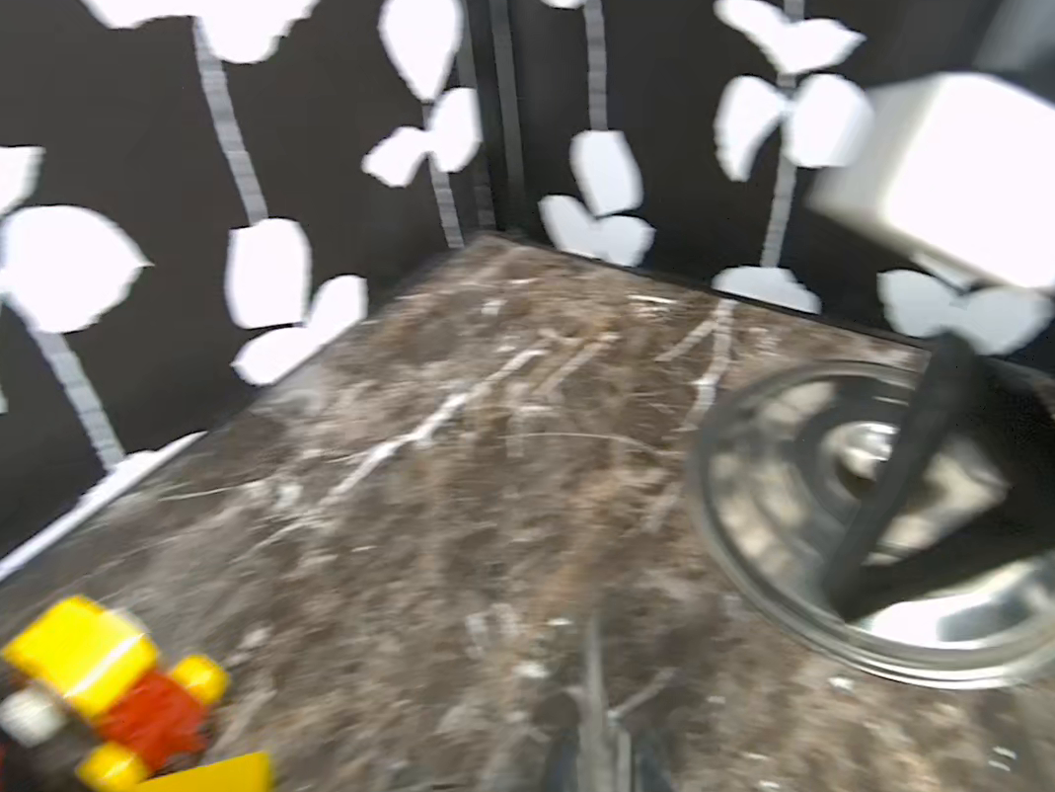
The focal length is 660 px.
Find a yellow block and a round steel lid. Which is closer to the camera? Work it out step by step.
Yellow block: at (87, 653), depth ≈ 30.8 cm
Round steel lid: at (791, 450), depth ≈ 47.7 cm
Comparison: 30.8 < 47.7
Answer: yellow block
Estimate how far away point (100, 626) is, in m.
0.317
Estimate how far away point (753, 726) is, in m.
0.340
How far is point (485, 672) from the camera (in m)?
0.367
